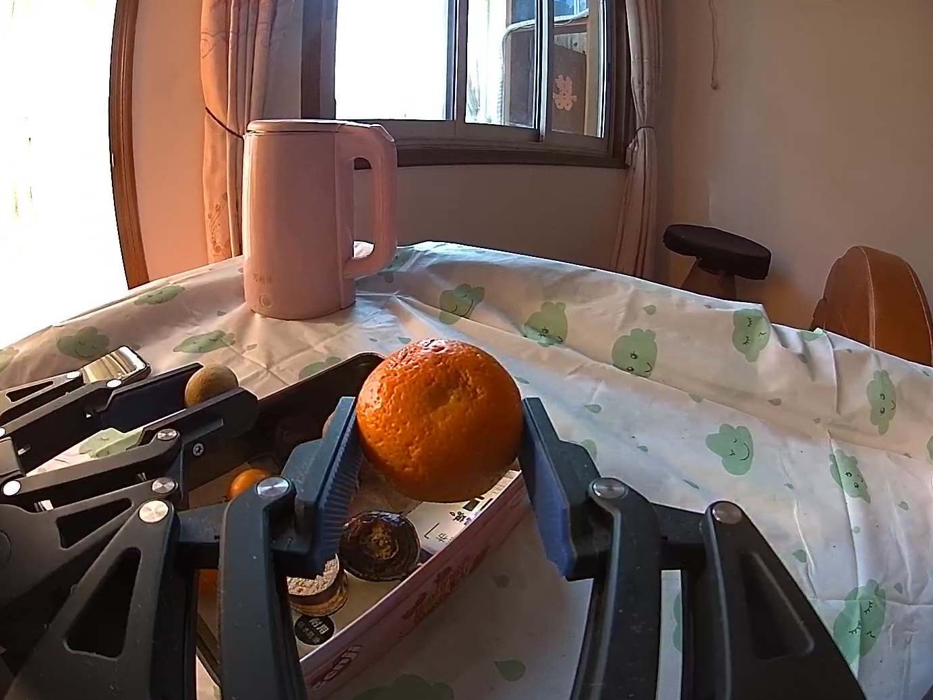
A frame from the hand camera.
How wide is the large dimpled orange from the gripper's point of view?
Options: 4.2 cm | 2.7 cm | 6.7 cm
4.2 cm
Any idea how far the pink jug at (303, 269) is from the large dimpled orange at (437, 409)?
Options: 18.4 cm | 9.3 cm | 36.4 cm | 71.8 cm
36.4 cm
Find the depth of the pink jug at (303, 269).
Options: 85.3 cm | 42.5 cm | 342.7 cm | 170.9 cm
42.5 cm
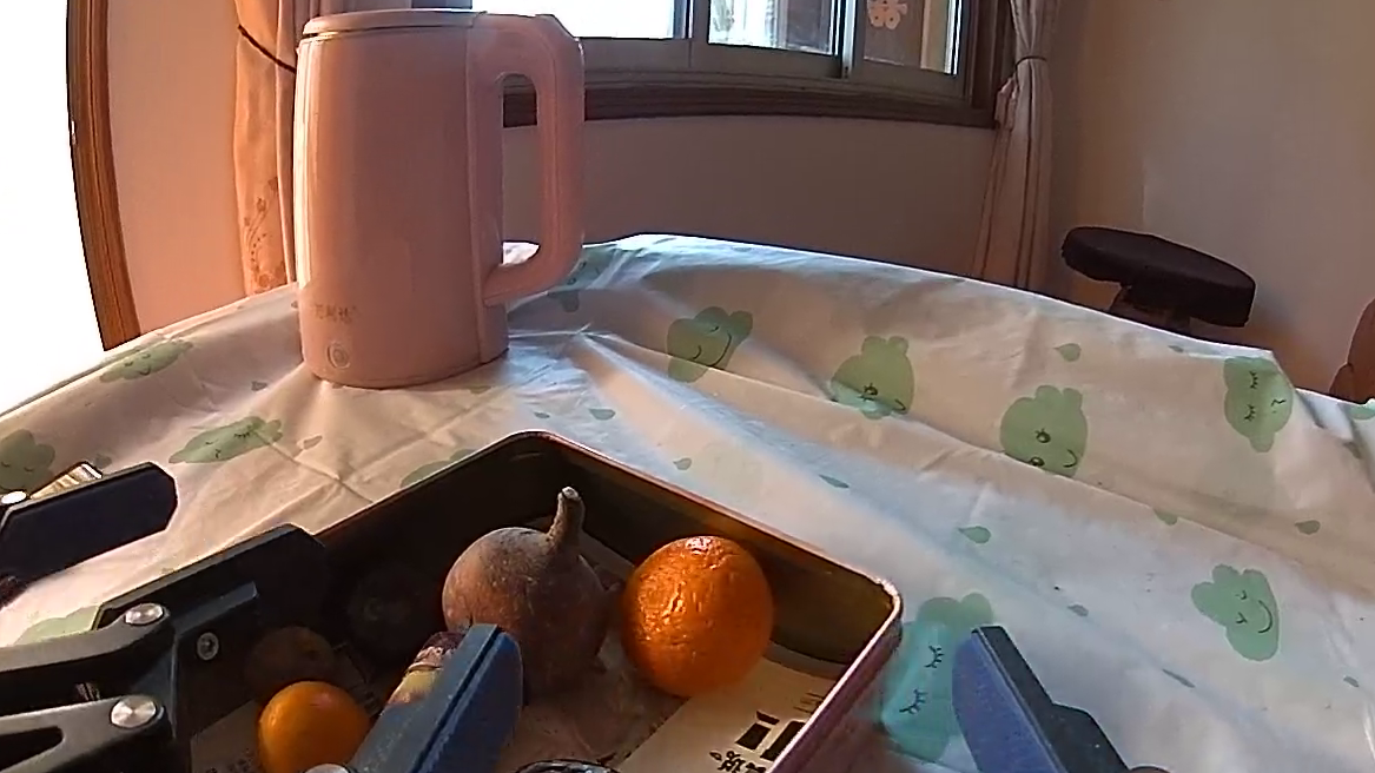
Any idea how far the black stool at (1172, 288) is from the pink kettle at (407, 266)?
Options: 187.5 cm | 118.0 cm
187.5 cm
Find the depth of the large dimpled orange at (695, 607).
Options: 9.1 cm | 18.9 cm
18.9 cm
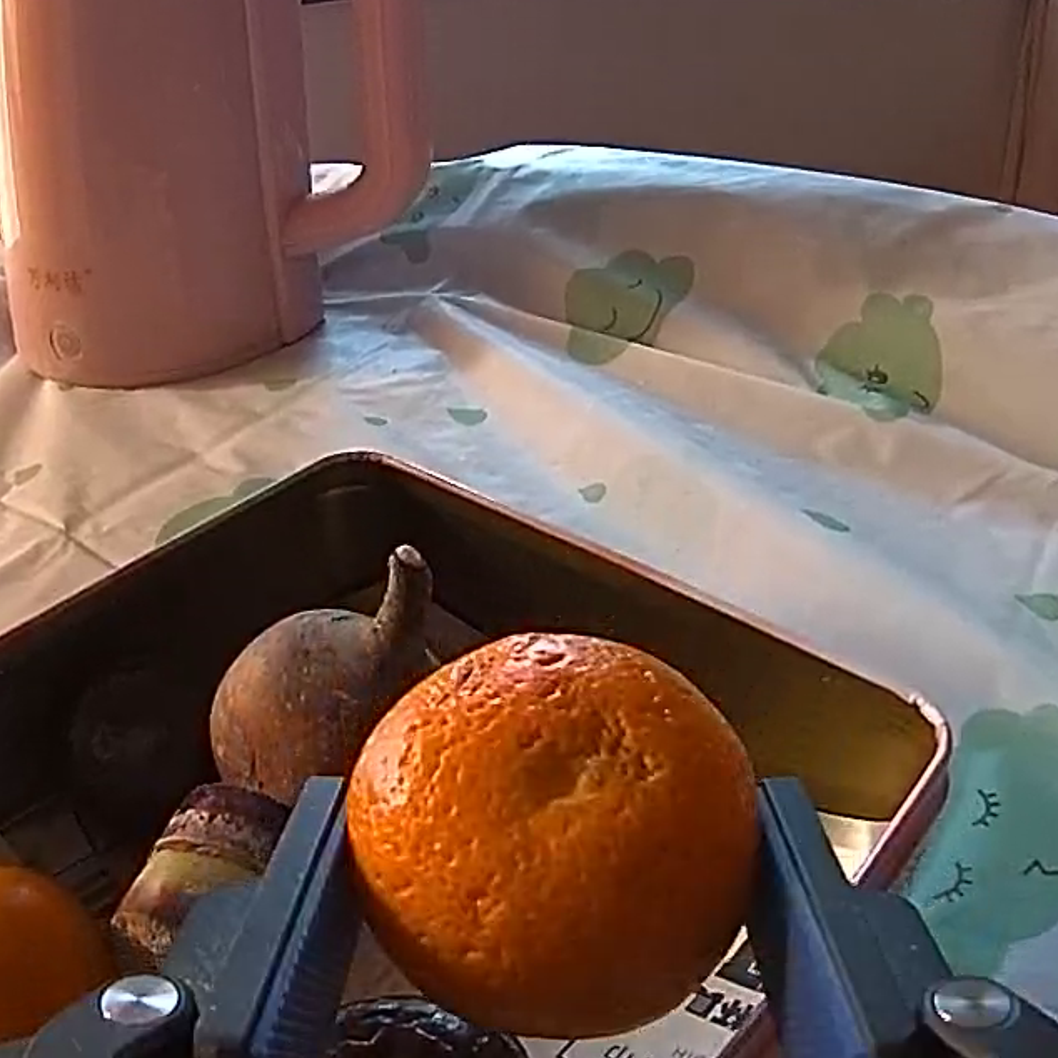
Find the depth of the large dimpled orange at (548, 806).
Options: 19.1 cm | 9.6 cm
9.6 cm
